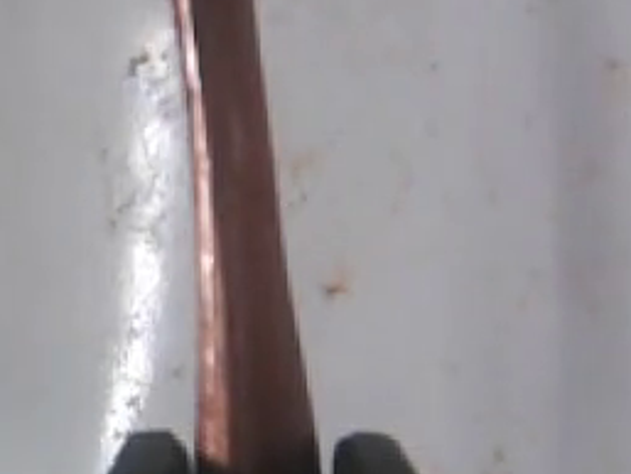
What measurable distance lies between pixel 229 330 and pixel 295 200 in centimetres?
6.9

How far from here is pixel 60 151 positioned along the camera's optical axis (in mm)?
185

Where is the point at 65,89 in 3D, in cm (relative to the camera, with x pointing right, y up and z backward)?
(-3.9, 2.3, -18.6)

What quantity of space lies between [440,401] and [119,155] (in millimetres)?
61

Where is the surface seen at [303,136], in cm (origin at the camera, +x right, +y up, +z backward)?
(-0.2, 1.5, -17.5)

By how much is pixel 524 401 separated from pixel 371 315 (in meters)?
0.024

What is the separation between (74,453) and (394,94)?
7.2 centimetres

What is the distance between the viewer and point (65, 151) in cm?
18.5

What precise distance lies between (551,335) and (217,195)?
70 mm

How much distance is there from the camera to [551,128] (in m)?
0.165

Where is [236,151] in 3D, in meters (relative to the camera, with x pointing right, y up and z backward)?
(-0.007, 0.008, -0.109)

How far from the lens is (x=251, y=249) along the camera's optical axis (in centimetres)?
10.9

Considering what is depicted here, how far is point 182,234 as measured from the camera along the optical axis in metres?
0.179

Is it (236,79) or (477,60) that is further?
(477,60)

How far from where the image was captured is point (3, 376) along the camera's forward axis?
0.185 meters

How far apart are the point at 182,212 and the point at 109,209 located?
12 mm

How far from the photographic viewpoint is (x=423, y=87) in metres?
0.170

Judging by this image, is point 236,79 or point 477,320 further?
point 477,320

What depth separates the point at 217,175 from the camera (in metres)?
0.109

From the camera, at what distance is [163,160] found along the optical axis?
0.181 m

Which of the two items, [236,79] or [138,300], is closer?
[236,79]
